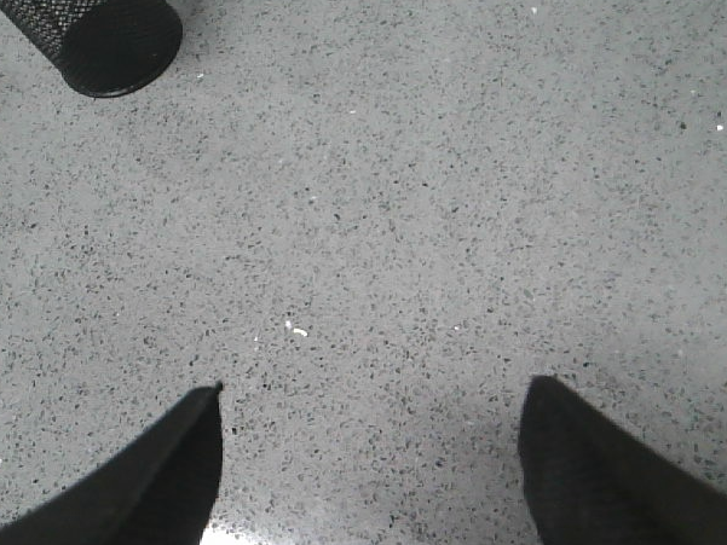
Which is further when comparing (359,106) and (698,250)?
(359,106)

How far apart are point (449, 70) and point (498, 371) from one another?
0.177 metres

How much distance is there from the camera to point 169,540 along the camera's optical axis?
0.087 m

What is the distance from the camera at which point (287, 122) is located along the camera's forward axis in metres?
0.348

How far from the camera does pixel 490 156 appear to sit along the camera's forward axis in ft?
1.041

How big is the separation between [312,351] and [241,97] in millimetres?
167

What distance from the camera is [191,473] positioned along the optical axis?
0.311 feet

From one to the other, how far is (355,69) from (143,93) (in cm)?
13.4

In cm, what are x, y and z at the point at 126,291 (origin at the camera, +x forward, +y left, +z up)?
(32.4, 12.8, -1.0)

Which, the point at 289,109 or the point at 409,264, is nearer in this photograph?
the point at 409,264

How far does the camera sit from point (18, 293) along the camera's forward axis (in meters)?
0.335

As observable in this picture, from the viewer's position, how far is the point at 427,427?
27.2 centimetres

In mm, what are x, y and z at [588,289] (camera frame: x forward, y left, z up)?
(282, -108, -8)

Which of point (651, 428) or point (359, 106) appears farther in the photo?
point (359, 106)

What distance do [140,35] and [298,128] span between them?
0.109 meters

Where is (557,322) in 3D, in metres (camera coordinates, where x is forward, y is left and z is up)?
(0.279, -0.092, -0.023)

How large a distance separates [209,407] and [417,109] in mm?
266

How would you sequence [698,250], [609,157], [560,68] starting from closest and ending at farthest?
[698,250] → [609,157] → [560,68]

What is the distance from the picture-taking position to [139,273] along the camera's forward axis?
0.326m

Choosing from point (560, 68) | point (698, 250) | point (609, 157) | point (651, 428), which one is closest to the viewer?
point (651, 428)

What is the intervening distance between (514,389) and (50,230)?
0.272m

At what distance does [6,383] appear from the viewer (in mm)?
315

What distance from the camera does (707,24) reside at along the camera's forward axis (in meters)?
0.325
